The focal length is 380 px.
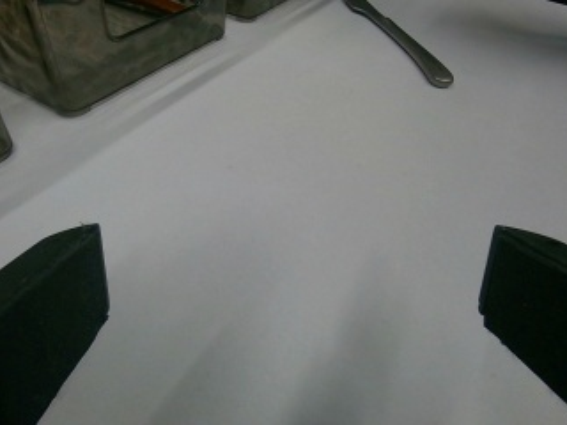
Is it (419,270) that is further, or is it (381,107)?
(381,107)

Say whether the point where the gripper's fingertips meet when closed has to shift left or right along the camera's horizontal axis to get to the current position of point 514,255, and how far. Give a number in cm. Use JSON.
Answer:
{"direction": "right", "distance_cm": 4.3}

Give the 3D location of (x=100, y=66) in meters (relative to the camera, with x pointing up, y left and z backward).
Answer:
(0.080, 0.101, -0.203)

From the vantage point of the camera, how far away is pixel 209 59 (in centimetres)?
26.5

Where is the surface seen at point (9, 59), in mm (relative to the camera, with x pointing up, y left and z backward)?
(82, 146, -193)

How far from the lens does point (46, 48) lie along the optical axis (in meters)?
0.175

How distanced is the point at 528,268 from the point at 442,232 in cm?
11.4

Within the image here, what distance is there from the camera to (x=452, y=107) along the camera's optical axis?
0.266m

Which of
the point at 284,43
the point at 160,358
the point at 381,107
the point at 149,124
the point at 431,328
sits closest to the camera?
the point at 160,358

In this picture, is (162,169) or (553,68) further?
(553,68)

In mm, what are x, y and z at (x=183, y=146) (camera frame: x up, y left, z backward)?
(35, 53, -200)

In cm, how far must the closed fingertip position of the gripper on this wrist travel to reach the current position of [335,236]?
6.4

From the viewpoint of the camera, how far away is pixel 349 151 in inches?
8.55

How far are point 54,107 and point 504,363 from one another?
0.790 feet

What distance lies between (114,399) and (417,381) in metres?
0.101

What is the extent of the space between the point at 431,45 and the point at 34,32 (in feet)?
0.968

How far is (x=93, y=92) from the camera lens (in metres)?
0.206

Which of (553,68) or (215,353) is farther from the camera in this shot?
(553,68)

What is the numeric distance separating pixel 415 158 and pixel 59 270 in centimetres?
19.7

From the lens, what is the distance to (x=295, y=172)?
199 mm

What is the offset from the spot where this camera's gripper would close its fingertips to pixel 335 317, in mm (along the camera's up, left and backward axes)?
(-34, -17, -34)

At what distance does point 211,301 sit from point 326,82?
0.598 ft

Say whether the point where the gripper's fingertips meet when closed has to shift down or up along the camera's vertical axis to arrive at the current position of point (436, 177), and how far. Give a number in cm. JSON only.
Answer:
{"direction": "up", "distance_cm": 2.5}

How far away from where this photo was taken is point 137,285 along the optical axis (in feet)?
0.467

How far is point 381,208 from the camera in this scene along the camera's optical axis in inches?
7.50

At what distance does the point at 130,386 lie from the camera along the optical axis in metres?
0.119

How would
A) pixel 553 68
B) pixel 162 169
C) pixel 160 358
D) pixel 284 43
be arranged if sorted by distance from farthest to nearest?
pixel 553 68 > pixel 284 43 > pixel 162 169 > pixel 160 358
